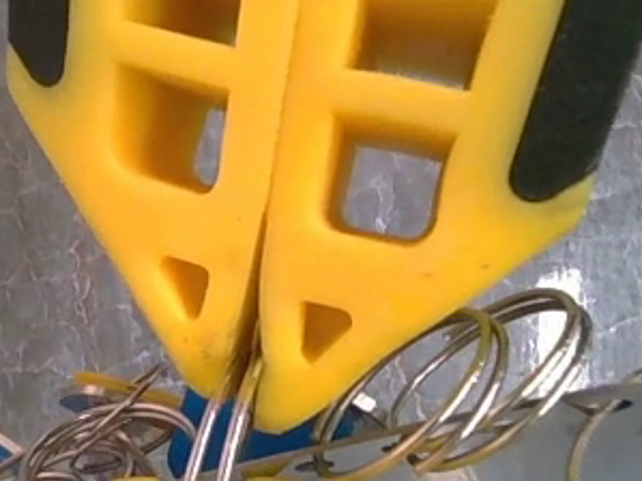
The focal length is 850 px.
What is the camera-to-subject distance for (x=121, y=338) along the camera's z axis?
0.234 meters

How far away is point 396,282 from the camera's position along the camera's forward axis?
74 millimetres

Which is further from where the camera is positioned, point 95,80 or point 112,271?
point 112,271

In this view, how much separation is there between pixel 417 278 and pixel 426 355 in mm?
176

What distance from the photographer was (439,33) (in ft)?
0.250

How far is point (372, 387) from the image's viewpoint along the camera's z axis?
0.778 feet

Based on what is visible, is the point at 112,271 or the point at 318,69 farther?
the point at 112,271

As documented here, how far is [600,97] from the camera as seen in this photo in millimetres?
66

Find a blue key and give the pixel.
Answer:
(213, 443)

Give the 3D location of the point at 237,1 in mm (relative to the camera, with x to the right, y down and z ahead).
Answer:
(-8, -22, 78)

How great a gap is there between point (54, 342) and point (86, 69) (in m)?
0.173

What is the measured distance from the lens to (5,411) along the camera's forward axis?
221mm

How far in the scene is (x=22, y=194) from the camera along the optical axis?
24.6cm

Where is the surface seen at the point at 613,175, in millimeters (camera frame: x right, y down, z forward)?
(90, -21, 280)

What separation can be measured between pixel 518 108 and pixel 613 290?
210 millimetres

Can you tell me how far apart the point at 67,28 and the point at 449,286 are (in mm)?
40

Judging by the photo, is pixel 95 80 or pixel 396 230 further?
pixel 396 230

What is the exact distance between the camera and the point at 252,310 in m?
0.080
